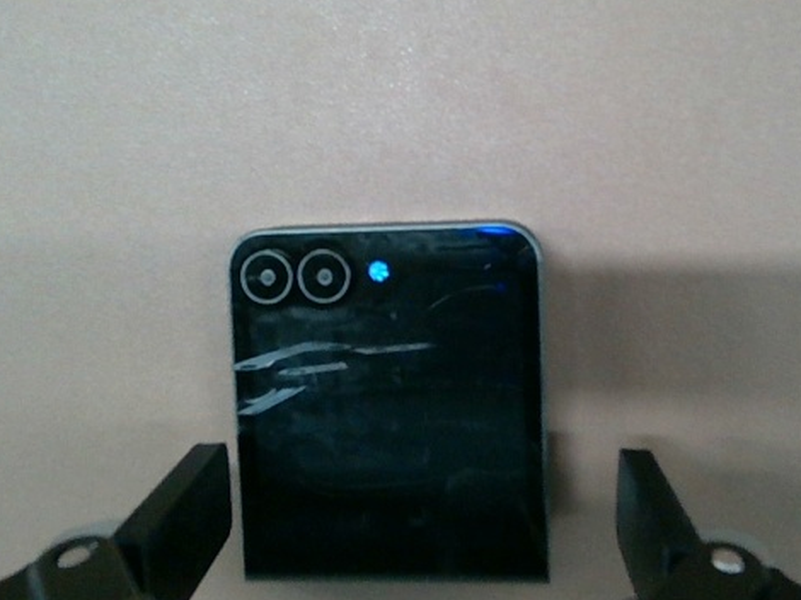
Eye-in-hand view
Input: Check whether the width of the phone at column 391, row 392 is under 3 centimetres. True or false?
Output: false
